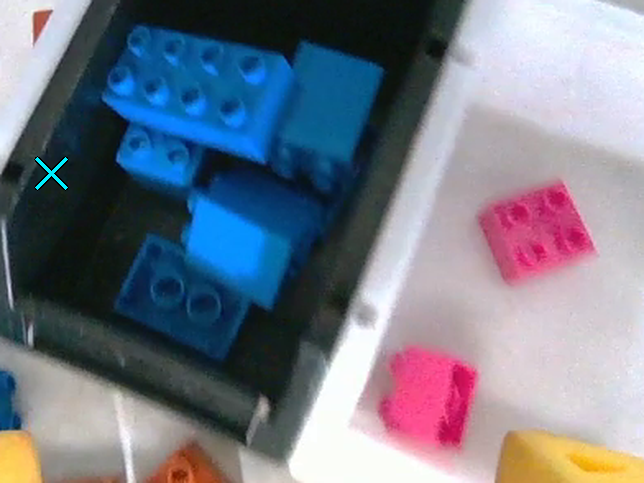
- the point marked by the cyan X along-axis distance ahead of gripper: 14 cm.
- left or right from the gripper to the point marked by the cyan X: Left.
